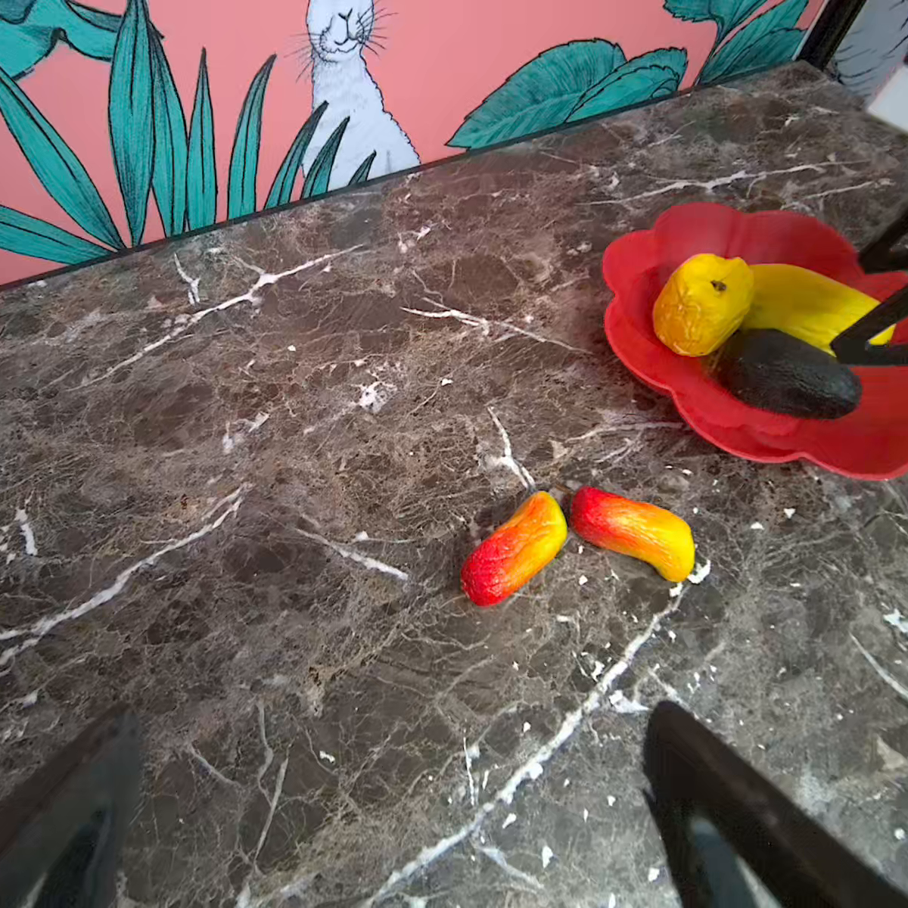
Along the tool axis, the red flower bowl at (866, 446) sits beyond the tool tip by 10 inches.
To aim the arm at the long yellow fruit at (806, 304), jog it 12 inches to the right and 0 inches up.
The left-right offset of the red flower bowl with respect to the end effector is 13 inches to the right.
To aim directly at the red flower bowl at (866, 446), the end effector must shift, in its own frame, down.
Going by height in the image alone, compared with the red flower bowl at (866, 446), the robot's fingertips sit lower.
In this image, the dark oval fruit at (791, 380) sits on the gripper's right.
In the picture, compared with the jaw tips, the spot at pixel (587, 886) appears lower.
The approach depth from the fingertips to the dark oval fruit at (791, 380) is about 11 inches.
